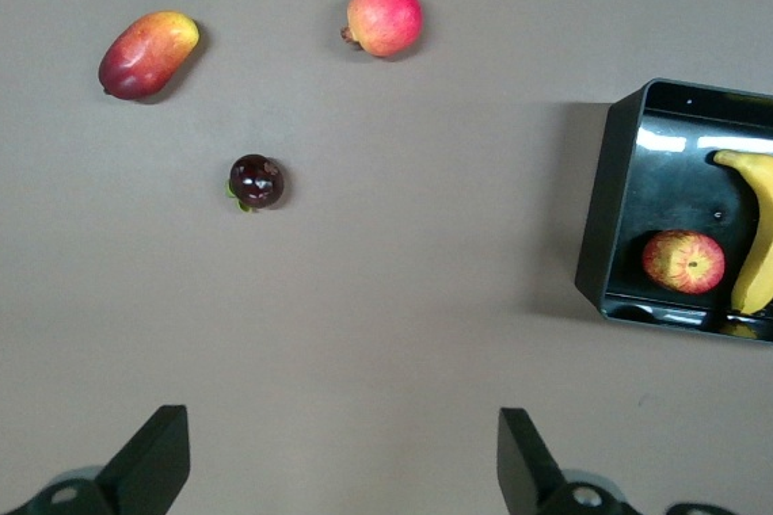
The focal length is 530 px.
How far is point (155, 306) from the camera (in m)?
0.644
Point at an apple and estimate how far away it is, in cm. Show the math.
Pixel: (684, 260)
Edges: (676, 291), (691, 230)
Span in pixels = √((691 − 676)² + (291 − 230)²) = 63 px
Real span ≈ 6.8 cm
Distance = focal length × real span / span in pixels = 530 × 6.8 / 63 = 57.2 cm
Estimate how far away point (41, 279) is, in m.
0.643
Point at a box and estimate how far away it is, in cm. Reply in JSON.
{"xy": [659, 182], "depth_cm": 61.4}
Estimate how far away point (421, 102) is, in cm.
60.6
